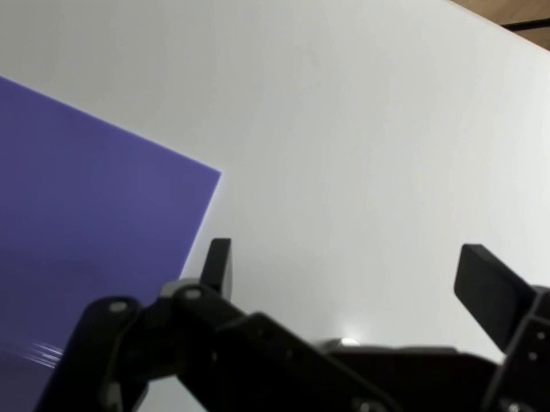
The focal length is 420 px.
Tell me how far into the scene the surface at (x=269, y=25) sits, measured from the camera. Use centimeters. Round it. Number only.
24

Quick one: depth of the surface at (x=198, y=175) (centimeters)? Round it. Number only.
27

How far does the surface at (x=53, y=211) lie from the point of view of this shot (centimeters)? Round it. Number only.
26

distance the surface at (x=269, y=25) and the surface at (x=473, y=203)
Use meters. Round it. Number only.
0.18

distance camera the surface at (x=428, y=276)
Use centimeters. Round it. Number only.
30

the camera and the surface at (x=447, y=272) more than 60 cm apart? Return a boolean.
False

